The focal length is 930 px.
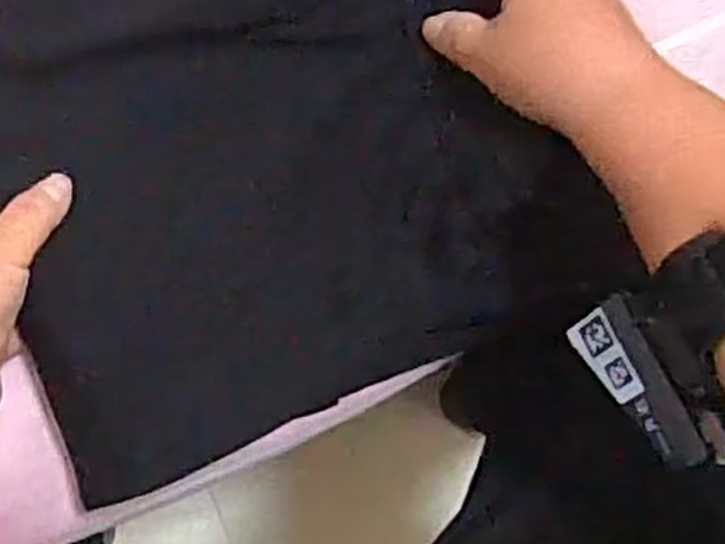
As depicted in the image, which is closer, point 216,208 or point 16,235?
point 16,235

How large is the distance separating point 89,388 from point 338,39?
20.7 cm

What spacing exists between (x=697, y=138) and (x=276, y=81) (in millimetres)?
199

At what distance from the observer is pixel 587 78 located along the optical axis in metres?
0.363

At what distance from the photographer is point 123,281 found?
44.9 cm

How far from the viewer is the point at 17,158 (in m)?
0.431

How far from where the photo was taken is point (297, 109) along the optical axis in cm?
44.9

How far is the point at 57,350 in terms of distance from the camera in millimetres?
439

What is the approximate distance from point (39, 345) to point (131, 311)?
47mm

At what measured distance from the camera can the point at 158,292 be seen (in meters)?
0.452

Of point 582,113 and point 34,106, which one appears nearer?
point 582,113

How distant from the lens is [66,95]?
1.439 feet

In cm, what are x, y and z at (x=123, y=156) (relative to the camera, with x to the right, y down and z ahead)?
(-11.8, -5.7, 44.7)

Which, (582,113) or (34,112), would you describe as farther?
(34,112)

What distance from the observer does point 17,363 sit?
452mm

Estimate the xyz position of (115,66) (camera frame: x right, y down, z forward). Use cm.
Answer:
(-12.2, -10.2, 44.5)

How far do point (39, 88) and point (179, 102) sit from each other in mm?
69

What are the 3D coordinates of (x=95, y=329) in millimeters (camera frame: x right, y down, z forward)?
(-130, 28, 445)

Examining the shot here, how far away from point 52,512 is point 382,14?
29.3 cm

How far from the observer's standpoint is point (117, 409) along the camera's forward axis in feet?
1.457

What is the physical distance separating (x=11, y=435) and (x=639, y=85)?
0.328 m
